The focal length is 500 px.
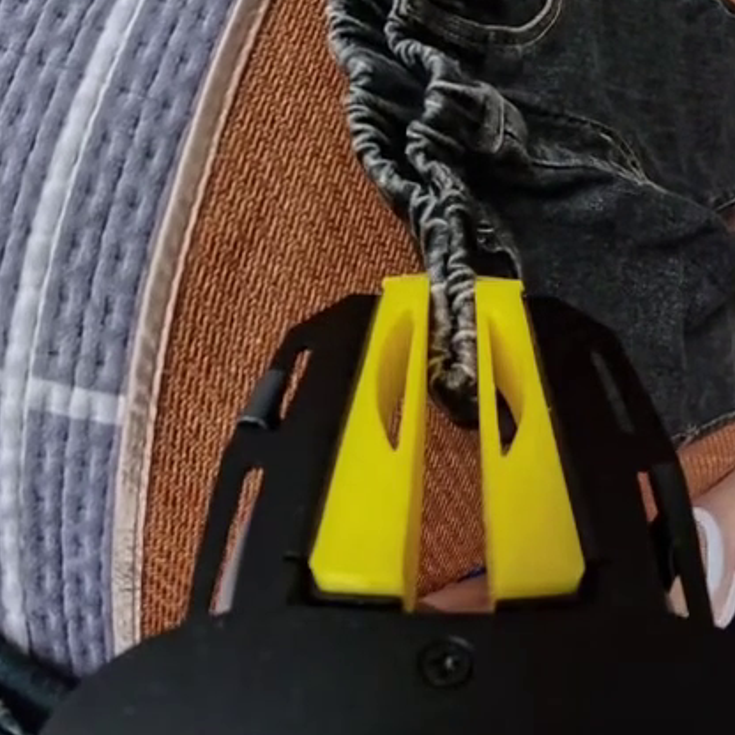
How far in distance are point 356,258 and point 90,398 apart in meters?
0.178

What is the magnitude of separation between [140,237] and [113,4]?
13.2 centimetres

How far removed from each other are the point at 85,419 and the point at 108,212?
11.0cm

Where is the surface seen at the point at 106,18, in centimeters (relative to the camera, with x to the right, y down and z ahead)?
(-15.3, -17.9, 21.0)

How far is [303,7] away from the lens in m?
0.252

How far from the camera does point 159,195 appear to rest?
251mm

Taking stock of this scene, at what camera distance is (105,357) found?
0.253 m

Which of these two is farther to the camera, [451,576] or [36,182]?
[451,576]

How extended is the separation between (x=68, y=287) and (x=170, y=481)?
0.120 m

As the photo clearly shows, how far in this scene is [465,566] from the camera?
406mm

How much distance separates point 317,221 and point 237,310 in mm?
71

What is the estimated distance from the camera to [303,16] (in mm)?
254

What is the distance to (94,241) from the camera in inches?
9.42

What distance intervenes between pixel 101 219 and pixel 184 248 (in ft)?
0.158

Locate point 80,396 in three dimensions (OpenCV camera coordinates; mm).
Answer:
(-156, 21, 250)

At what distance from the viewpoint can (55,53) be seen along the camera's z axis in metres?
0.204

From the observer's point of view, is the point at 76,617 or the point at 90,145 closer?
the point at 90,145

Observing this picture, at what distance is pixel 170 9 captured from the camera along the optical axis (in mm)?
222

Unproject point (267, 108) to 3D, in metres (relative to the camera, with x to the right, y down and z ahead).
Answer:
(-0.063, -0.146, 0.261)

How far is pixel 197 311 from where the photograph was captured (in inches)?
10.69

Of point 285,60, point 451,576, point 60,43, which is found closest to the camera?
point 60,43

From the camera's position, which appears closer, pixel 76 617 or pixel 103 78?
pixel 103 78

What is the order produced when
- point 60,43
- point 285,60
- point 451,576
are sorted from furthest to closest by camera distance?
point 451,576, point 285,60, point 60,43
